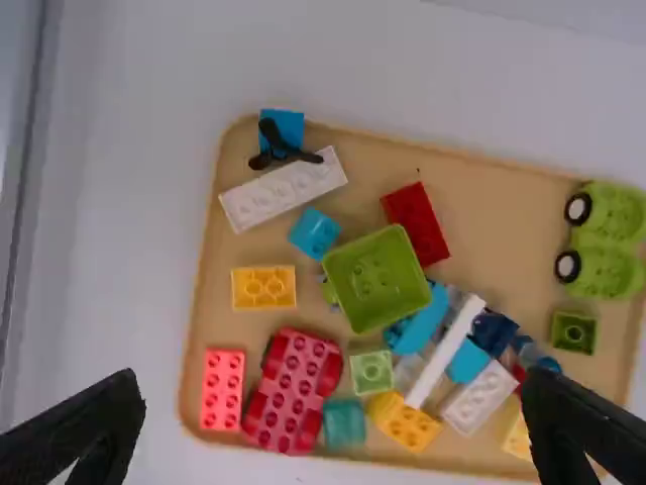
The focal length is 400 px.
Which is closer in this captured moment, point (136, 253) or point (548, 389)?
point (548, 389)

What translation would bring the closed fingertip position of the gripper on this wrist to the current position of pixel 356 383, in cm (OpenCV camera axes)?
(1.9, 7.3, 21.5)

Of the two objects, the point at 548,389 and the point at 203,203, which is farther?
the point at 203,203

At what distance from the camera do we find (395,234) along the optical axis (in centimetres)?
28.7

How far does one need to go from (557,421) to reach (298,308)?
0.25 metres

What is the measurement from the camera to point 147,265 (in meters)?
0.31

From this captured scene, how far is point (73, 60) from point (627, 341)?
20.44 inches

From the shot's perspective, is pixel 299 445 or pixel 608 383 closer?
pixel 299 445

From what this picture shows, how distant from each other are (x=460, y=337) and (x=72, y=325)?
304mm

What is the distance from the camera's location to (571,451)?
0.08 m

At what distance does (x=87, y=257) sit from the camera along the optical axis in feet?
1.01

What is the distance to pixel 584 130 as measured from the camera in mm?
342

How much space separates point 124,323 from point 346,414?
0.19 meters

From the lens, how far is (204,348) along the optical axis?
0.32 meters

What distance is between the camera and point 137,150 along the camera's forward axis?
0.31 m

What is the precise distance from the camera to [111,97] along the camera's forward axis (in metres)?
0.30

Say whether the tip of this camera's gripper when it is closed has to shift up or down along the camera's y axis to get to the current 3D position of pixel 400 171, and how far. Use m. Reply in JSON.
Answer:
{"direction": "up", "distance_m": 0.096}

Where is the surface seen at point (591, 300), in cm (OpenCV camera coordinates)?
(23.0, 4.8, 34.6)

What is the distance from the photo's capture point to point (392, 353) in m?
0.31

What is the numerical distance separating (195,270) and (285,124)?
0.443 feet

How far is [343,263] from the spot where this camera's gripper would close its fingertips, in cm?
20.4

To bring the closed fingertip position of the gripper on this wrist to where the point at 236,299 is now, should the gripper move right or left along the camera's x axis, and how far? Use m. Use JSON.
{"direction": "left", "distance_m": 0.072}

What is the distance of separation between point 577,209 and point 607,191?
0.085ft

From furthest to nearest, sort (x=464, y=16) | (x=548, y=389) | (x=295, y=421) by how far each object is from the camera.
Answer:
1. (x=464, y=16)
2. (x=295, y=421)
3. (x=548, y=389)

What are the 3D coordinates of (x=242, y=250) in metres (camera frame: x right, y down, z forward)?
(-0.071, 0.003, 0.315)

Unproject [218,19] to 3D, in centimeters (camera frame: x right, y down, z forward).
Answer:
(-9.0, -17.9, 30.9)

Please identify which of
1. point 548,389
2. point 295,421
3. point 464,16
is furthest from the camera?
point 464,16
